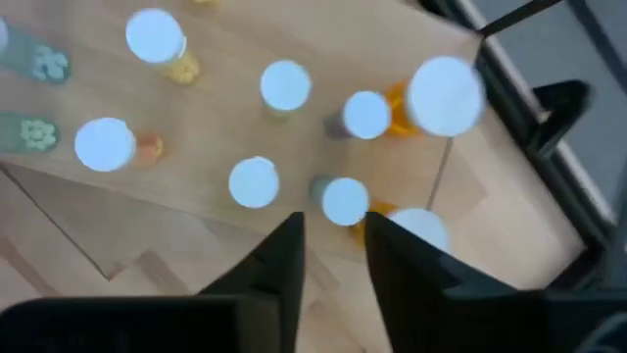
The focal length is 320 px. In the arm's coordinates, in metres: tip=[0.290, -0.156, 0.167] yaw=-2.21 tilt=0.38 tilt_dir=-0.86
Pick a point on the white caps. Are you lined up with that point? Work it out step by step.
White caps: at (343, 200)
Spot straight below the gripper: (320, 209)
Offset right in the picture ≈ 0.014 m
Offset up in the picture ≈ 0.005 m
Picture right, in the arm's axes = (cos(yaw), sin(yaw)) = (cos(-2.21), sin(-2.21)) = (-0.597, -0.803)
Picture up, in the arm's axes = (-sin(yaw), cos(yaw)) = (0.803, -0.597)
Move = offset right × picture right + offset up × picture up = 0.014 × (-0.597, -0.803) + 0.005 × (0.803, -0.597) = (-0.004, -0.014) m
Goal = tip + move = (0.290, -0.156) + (-0.004, -0.014) = (0.286, -0.170) m
Distance to move = √((-0.004)² + (-0.014)²) = 0.015 m
Lined up (within 0.02 m)? 0.015 < 0.02, so yes
